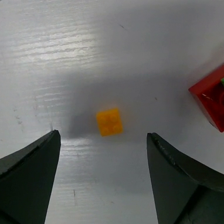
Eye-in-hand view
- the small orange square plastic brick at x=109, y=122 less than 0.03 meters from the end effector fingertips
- Yes
